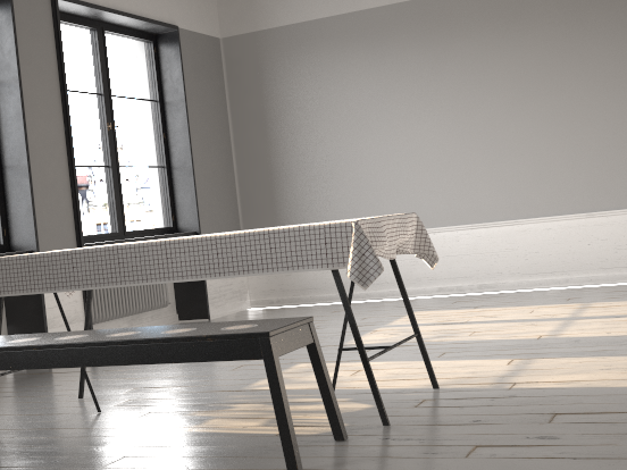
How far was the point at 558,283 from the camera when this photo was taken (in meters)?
8.57

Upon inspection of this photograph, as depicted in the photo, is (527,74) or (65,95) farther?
(527,74)

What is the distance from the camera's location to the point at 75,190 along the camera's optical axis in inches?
282

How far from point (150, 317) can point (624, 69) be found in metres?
4.42

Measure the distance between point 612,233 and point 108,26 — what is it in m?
4.48

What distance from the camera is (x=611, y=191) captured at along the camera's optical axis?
839cm

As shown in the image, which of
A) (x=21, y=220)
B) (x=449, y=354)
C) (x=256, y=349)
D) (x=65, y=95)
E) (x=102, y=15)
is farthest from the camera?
(x=102, y=15)

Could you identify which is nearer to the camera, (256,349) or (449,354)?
(256,349)

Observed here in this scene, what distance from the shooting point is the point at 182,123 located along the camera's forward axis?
347 inches

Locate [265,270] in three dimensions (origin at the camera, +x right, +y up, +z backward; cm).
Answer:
(-19, -14, -393)

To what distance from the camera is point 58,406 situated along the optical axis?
16.5ft

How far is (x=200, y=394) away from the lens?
4.98 meters

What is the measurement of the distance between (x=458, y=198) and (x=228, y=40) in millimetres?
2694

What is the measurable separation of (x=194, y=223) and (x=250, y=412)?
4608 millimetres

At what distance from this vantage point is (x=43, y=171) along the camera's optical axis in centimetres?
688

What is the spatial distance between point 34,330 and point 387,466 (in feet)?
13.4

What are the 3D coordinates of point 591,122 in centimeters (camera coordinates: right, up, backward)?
(228, 93, -841)

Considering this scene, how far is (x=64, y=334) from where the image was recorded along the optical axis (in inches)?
156

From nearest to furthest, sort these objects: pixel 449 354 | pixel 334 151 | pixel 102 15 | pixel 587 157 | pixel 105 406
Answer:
1. pixel 105 406
2. pixel 449 354
3. pixel 102 15
4. pixel 587 157
5. pixel 334 151

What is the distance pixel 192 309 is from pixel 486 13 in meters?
3.63

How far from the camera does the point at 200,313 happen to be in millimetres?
8854

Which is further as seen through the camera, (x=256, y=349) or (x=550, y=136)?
(x=550, y=136)

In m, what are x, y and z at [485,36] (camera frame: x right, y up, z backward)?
(1.47, 1.70, -8.69)
